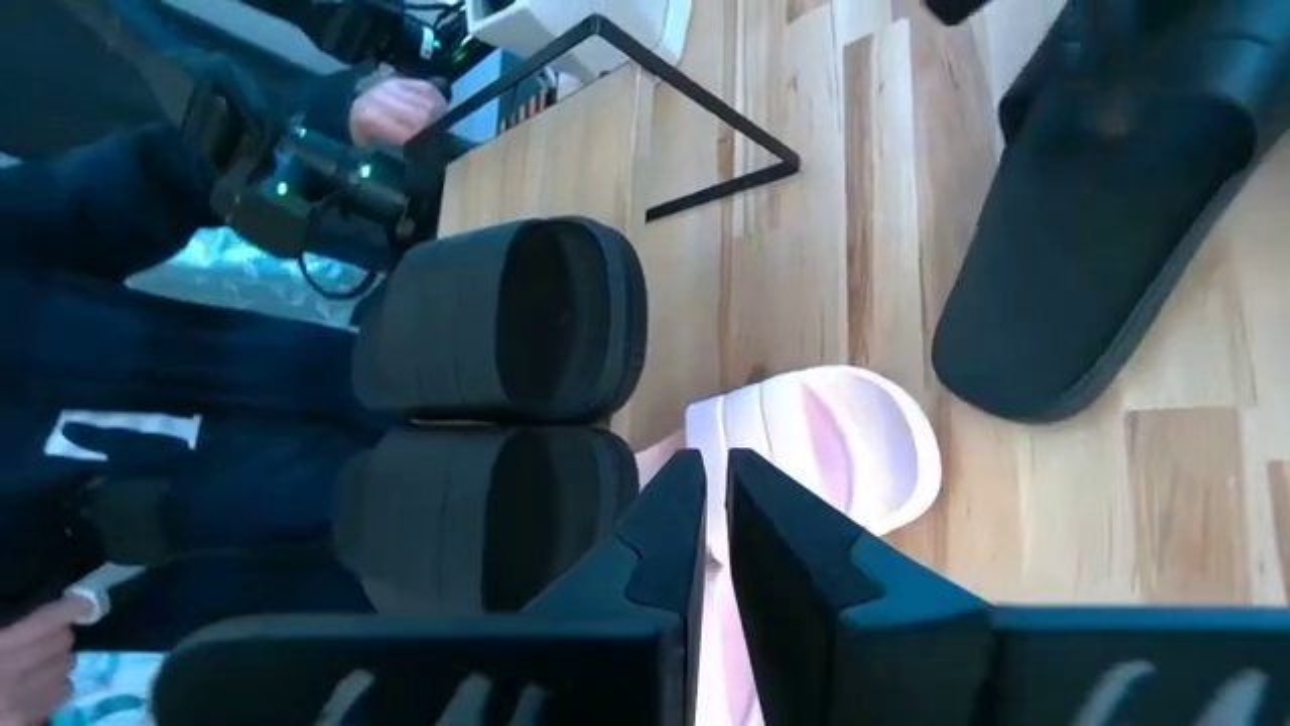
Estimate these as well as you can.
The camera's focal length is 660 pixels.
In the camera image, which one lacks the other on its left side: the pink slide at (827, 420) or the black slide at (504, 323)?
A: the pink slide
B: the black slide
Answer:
B: the black slide
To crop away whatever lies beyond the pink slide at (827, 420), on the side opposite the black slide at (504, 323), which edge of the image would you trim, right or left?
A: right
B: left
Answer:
A: right
